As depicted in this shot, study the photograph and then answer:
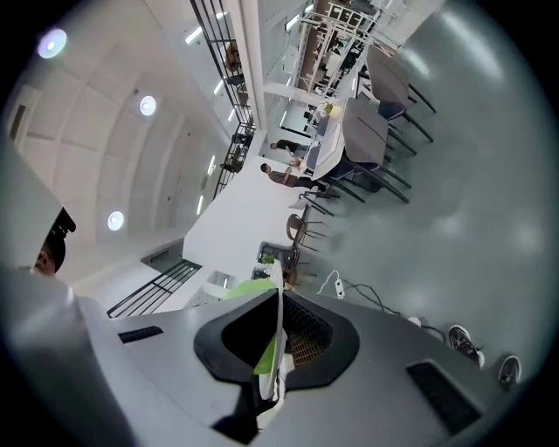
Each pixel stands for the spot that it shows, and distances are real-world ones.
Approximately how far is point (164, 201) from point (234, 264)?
4634mm

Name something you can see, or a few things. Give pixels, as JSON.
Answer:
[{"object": "green vegetable", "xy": [245, 290]}]

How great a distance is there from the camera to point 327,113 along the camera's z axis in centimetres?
97.7

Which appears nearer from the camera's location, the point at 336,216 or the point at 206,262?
the point at 336,216

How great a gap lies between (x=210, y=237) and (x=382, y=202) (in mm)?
4293

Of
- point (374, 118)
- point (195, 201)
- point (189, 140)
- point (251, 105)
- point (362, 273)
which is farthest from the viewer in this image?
point (195, 201)

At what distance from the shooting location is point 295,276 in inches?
90.99

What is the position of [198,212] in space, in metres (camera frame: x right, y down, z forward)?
(-5.080, -0.881, 7.394)

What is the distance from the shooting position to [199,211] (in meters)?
7.393

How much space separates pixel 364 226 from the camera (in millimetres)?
1368

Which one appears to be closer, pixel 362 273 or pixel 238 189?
pixel 362 273

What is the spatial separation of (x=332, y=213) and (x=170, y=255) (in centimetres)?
745.5

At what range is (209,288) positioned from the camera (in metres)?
3.302

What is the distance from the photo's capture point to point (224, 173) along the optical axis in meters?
5.502

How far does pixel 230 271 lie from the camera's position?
160.22 inches

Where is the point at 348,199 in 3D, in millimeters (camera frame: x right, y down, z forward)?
(1040, -420, 1873)

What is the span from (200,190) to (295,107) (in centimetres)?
733.4

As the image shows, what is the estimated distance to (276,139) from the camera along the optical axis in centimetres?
605.6
